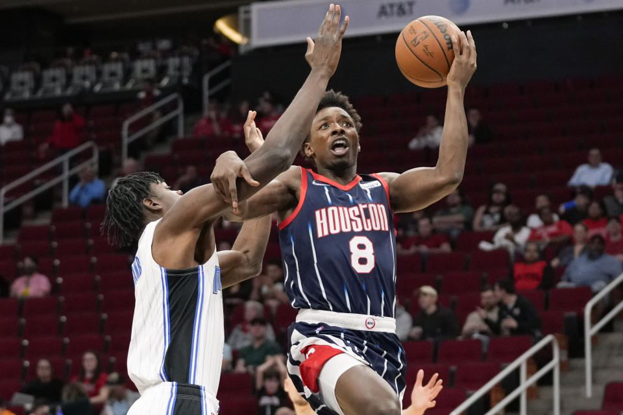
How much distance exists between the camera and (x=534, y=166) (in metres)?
13.8

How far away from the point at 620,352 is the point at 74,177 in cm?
1077

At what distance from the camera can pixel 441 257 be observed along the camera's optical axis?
11.9 metres

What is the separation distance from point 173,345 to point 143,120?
616 inches

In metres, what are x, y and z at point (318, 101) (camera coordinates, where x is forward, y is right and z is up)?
(3.85, 0.03, 0.41)

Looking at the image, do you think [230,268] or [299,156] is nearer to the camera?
[230,268]

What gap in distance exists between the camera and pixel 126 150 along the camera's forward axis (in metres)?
18.4

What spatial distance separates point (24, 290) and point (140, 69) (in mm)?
7738

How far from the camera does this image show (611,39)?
16484 mm

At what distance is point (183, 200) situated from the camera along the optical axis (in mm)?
3795

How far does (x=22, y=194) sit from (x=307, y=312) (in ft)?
46.2

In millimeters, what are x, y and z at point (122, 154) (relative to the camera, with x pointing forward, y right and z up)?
(18438, -3492, 976)

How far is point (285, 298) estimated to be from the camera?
11.9 metres

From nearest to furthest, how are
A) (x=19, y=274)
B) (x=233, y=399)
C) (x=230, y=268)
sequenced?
(x=230, y=268) < (x=233, y=399) < (x=19, y=274)

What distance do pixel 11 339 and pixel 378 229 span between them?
9.32 metres

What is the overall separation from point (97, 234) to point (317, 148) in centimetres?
1101

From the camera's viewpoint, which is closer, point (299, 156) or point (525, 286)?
point (525, 286)

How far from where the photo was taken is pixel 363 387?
14.4 feet

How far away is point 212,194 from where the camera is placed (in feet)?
12.1

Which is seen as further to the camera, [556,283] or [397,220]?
[397,220]

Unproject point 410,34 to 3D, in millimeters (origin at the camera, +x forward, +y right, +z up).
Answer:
(5102, 505, 883)

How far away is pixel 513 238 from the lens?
11.9 metres

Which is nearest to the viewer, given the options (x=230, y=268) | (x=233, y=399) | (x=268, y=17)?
(x=230, y=268)
